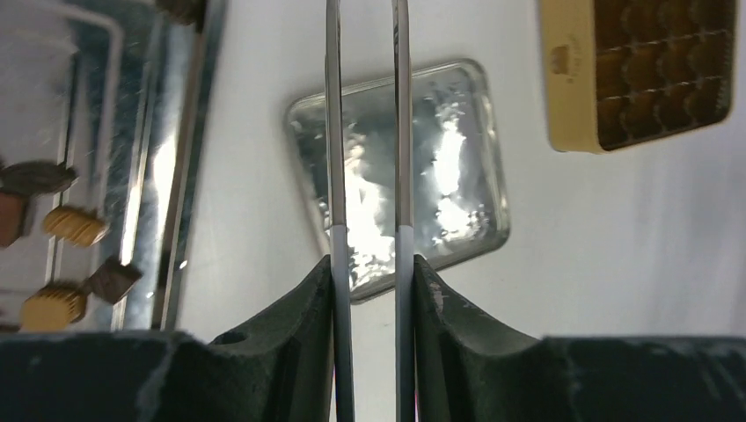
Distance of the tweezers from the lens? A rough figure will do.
0.12 meters
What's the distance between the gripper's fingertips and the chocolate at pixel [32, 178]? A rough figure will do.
0.25 meters
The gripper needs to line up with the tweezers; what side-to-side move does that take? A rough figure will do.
left 0.01 meters
